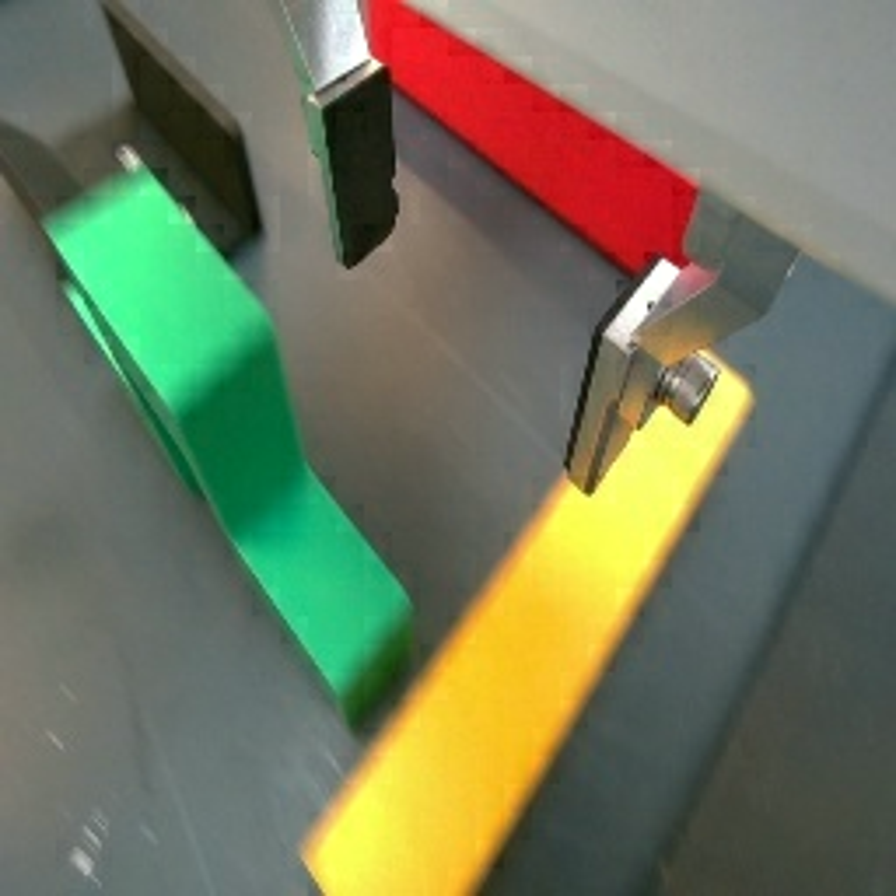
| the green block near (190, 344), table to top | 10.0 cm |
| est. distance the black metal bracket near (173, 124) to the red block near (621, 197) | 23.9 cm |
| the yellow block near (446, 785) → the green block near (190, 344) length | 11.3 cm |
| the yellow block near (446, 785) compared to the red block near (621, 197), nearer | the yellow block |
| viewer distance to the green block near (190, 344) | 13.3 cm |
